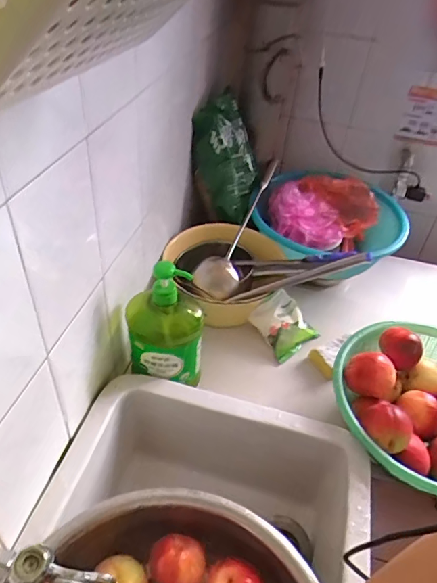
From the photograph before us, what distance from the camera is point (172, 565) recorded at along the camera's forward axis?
54.7 cm

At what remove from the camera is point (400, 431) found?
2.041 ft

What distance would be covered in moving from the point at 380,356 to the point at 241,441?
0.849ft

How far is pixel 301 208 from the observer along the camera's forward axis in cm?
97.6

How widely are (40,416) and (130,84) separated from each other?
1.435 ft

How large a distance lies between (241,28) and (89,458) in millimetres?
811

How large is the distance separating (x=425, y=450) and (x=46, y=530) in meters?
0.53

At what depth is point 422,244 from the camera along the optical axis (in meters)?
1.20

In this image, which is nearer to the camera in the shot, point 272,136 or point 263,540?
point 263,540

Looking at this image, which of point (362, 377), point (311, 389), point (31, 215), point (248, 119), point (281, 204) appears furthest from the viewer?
point (248, 119)

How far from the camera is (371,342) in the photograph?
2.504 feet

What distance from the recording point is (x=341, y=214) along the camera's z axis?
3.317ft

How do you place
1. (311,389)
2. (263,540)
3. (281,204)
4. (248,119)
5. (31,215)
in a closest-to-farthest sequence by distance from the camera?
(31,215)
(263,540)
(311,389)
(281,204)
(248,119)

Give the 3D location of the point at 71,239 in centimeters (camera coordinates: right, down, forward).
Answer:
(-16.4, -5.8, 49.8)

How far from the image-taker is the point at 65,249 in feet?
1.59

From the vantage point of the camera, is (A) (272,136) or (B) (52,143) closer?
(B) (52,143)

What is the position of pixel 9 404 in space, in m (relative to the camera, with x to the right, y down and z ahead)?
(-0.215, 0.116, 0.459)

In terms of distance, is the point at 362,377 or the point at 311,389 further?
the point at 311,389

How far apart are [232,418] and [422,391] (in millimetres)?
309

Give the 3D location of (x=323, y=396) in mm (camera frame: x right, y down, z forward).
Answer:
(187, 188, 796)

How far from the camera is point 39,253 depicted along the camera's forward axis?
0.44m

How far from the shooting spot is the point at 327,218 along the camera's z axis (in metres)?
1.02

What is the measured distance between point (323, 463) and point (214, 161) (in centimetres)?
61.1
